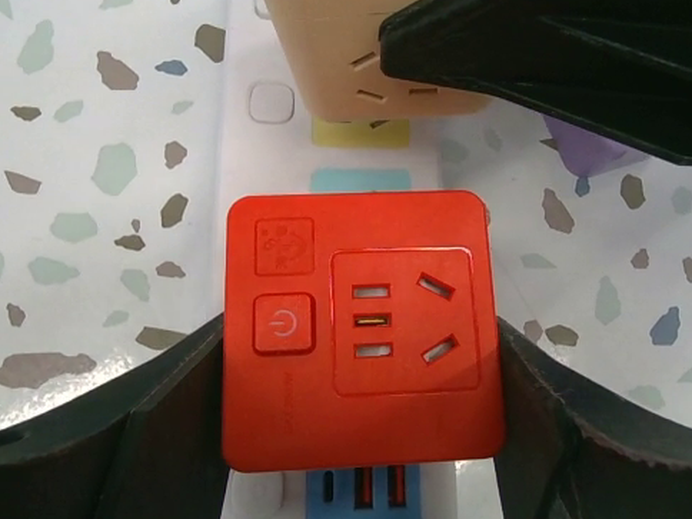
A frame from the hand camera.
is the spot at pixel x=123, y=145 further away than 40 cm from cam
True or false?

False

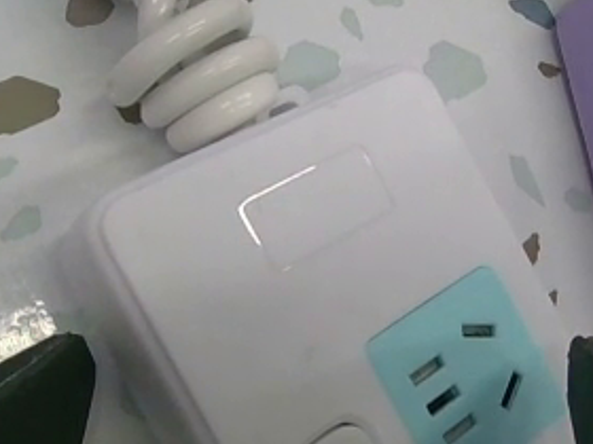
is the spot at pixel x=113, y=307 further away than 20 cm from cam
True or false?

False

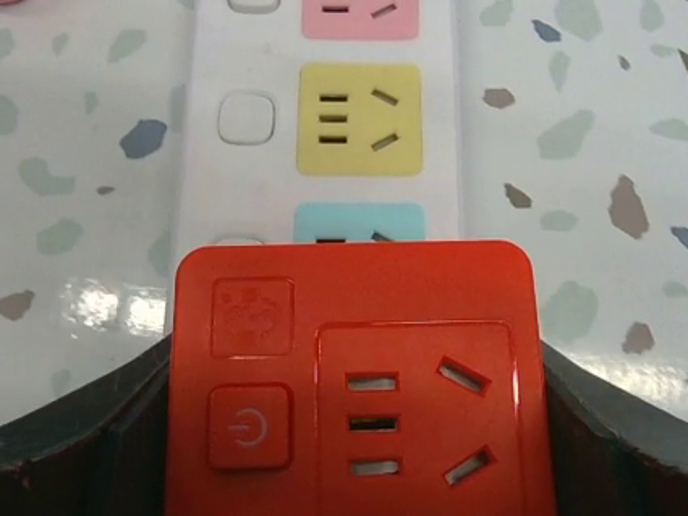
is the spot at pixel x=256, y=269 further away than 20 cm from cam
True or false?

False

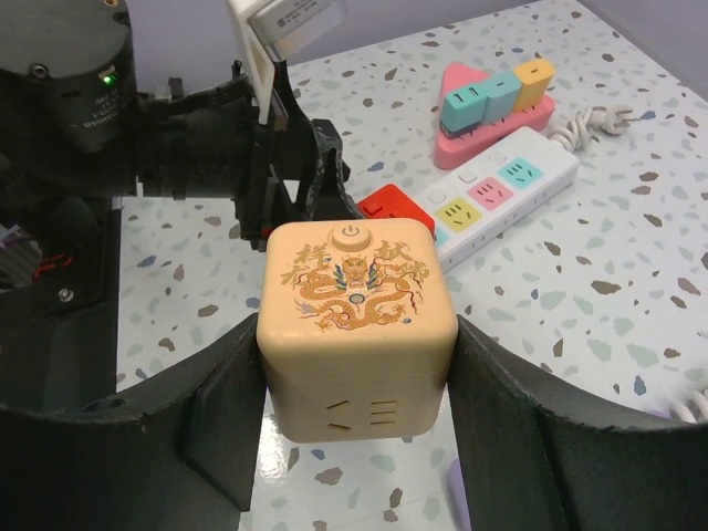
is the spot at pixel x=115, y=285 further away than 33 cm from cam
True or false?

True

